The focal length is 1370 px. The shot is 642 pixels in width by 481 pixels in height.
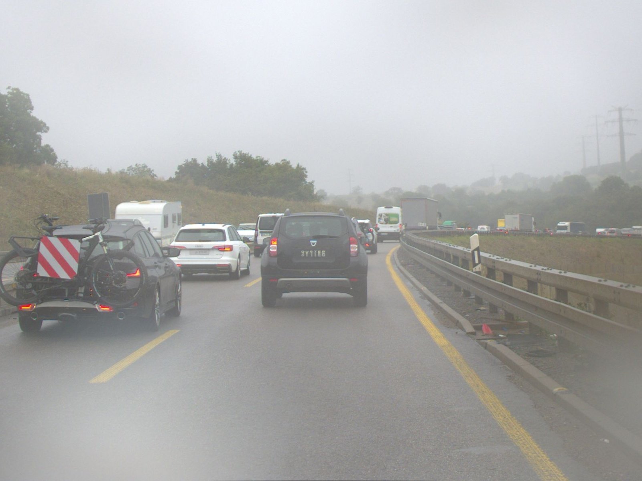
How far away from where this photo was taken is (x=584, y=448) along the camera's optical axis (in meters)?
9.18

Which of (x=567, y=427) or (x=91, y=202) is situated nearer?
(x=567, y=427)

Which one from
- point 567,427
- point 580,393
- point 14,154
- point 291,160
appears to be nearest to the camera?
point 567,427

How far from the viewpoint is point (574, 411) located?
34.9ft

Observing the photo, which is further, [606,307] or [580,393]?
[606,307]

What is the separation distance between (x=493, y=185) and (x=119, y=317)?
250 inches

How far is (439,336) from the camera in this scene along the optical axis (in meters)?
18.1

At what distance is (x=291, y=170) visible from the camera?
22365 mm

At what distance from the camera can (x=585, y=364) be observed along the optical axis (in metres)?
13.2

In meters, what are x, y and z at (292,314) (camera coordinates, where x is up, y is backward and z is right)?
(-1.18, -22.17, -0.46)

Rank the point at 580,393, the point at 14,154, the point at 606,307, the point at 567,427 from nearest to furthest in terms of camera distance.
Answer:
1. the point at 567,427
2. the point at 580,393
3. the point at 606,307
4. the point at 14,154

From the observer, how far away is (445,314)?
2168cm

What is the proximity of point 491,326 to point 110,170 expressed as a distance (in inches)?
255

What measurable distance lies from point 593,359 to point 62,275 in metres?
6.67

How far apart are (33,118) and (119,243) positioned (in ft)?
5.92

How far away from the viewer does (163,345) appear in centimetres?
1646

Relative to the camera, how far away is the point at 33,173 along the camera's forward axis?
1640cm

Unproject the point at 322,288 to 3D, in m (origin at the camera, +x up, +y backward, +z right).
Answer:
(-0.79, -22.45, 0.03)

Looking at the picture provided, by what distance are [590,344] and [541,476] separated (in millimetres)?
3553

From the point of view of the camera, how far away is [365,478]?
815cm

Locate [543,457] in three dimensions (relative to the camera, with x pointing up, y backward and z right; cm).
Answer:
(-138, -881, 142)

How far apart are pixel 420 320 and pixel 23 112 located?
22.7ft

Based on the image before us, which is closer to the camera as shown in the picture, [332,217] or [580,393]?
[580,393]
